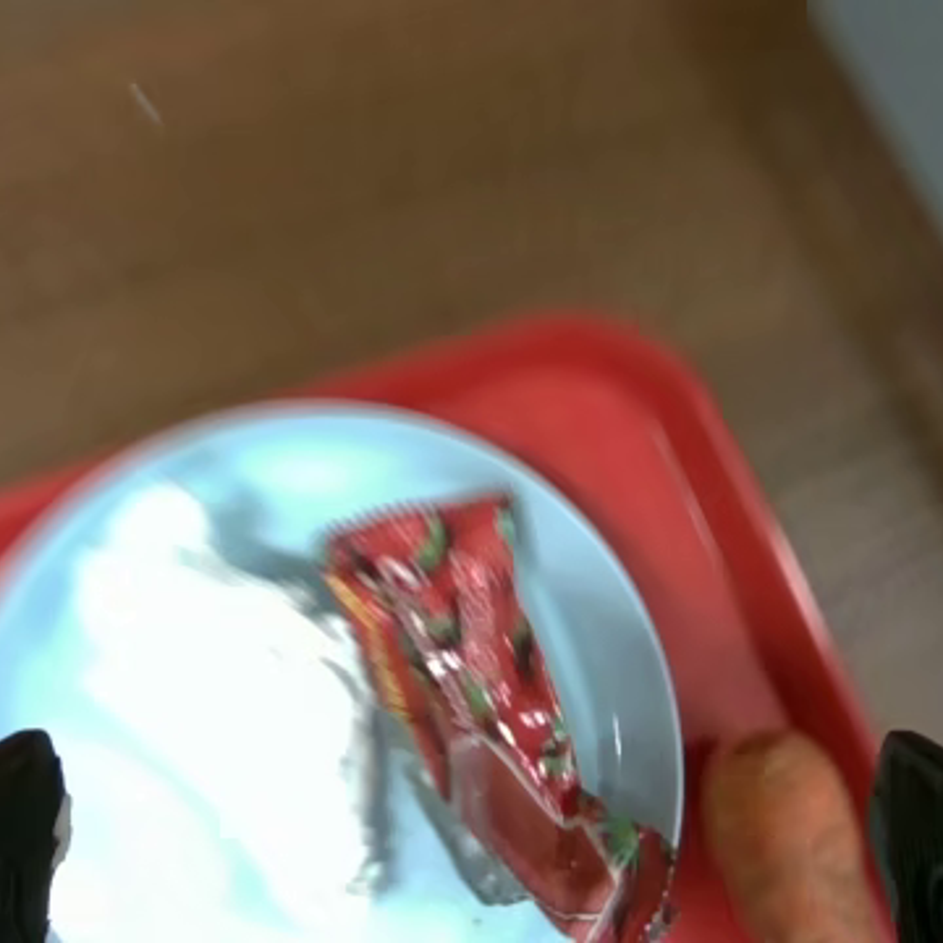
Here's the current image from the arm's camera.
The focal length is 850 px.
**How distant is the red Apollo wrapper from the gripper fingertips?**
13.1 cm away.

